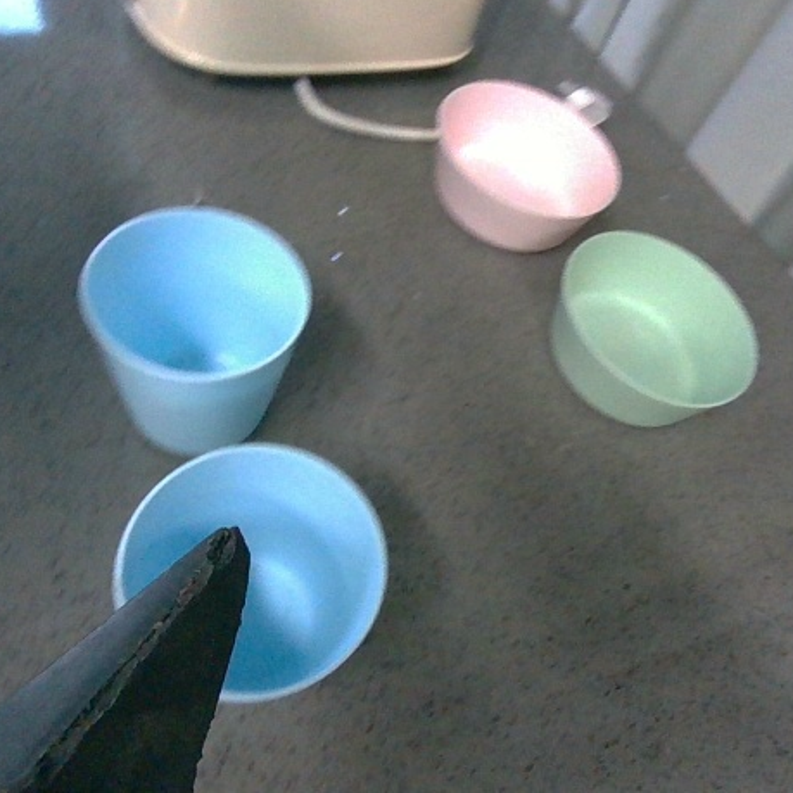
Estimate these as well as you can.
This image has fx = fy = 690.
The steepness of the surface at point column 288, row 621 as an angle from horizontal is 5 deg.
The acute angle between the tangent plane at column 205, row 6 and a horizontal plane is 82 deg.
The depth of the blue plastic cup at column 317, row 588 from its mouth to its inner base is 3.1 inches.
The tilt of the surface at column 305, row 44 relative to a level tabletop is 84 deg.
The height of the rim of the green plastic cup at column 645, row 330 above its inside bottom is 1.7 inches.
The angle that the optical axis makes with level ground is 56 deg.
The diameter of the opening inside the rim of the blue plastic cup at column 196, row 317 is 2.8 inches.
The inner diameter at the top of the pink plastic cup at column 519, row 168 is 4.4 inches.
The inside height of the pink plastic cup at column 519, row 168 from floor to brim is 1.6 inches.
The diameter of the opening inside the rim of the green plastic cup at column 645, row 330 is 4.5 inches.
